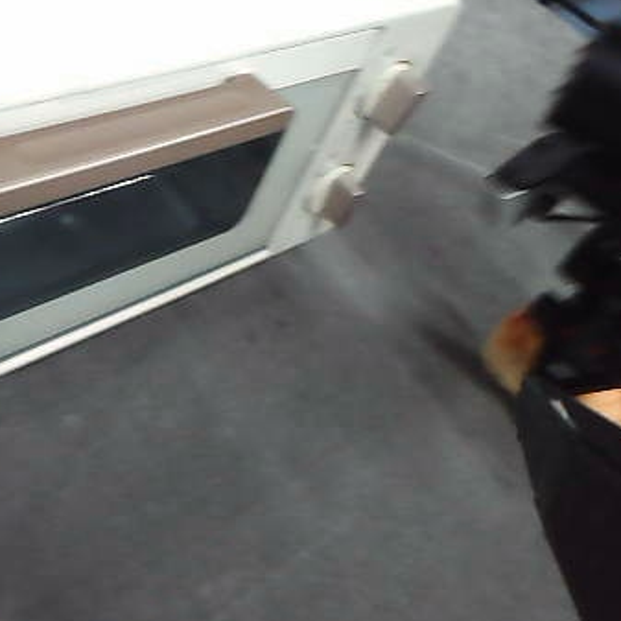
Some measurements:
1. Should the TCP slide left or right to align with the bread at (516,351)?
Right
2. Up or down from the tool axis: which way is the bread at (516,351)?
Down
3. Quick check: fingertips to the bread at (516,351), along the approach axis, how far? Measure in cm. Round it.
33 centimetres
